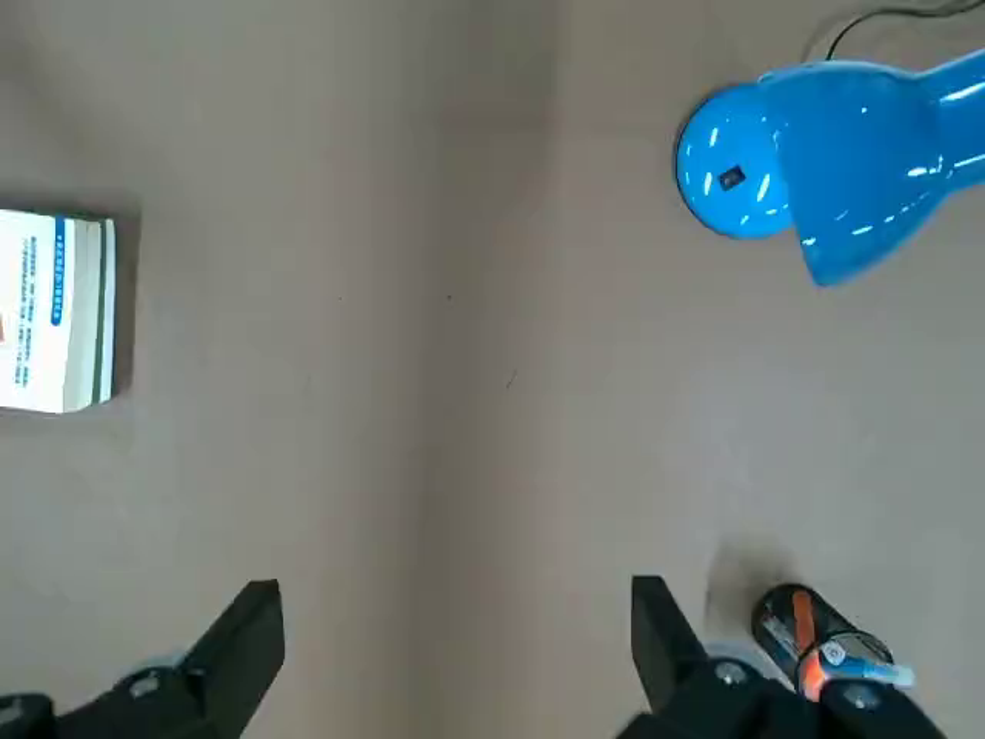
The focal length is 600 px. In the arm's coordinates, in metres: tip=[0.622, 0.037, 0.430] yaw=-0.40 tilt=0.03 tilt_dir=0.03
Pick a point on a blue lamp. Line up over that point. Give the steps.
Blue lamp: at (842, 153)
Where the gripper would land: (475, 383)
Offset right in the picture ≈ 0.157 m
Offset up in the picture ≈ 0.136 m
Picture right, in the arm's axes = (cos(yaw), sin(yaw)) = (cos(-0.40), sin(-0.40)) = (0.921, -0.389)
Picture up, in the arm's axes = (-sin(yaw), cos(yaw)) = (0.389, 0.921)
Move = offset right × picture right + offset up × picture up = 0.157 × (0.921, -0.389) + 0.136 × (0.389, 0.921) = (0.198, 0.064) m
New position = tip + move = (0.622, 0.037) + (0.198, 0.064) = (0.820, 0.101) m
Length of the move = √(0.198² + 0.064²) = 0.208 m
Lined up already (within 0.02 m)? 0.208 ≥ 0.02, so no
